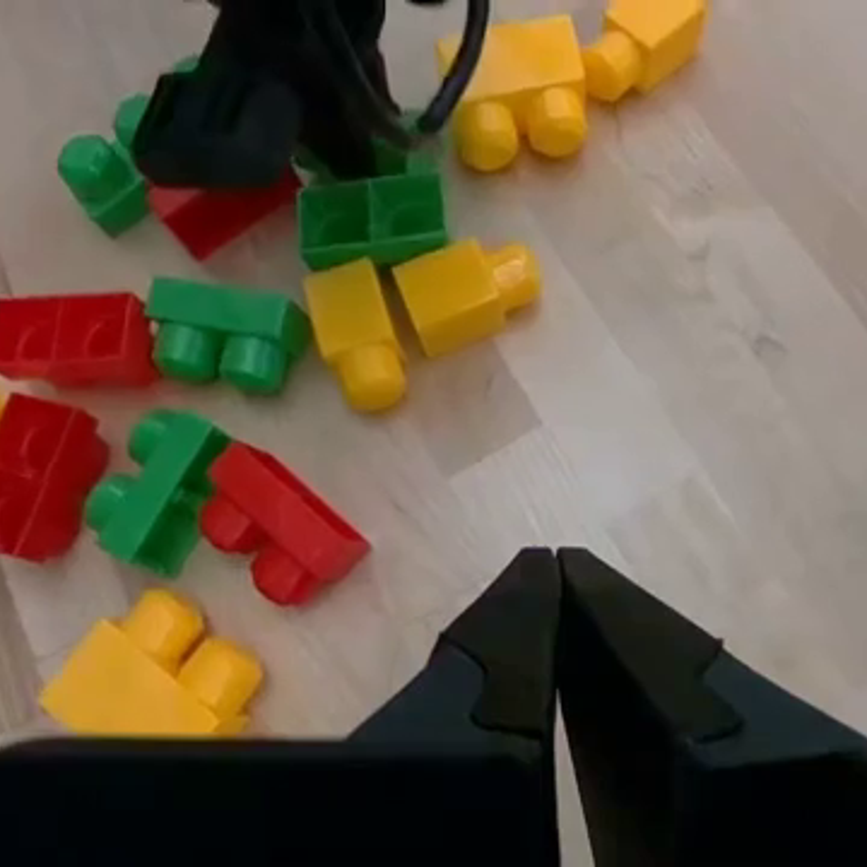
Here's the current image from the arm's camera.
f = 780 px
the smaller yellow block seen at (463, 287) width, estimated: 2 in.
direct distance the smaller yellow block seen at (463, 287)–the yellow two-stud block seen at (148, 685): 8 in.
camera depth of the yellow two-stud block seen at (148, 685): 11 in.
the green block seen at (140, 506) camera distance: 12 in.
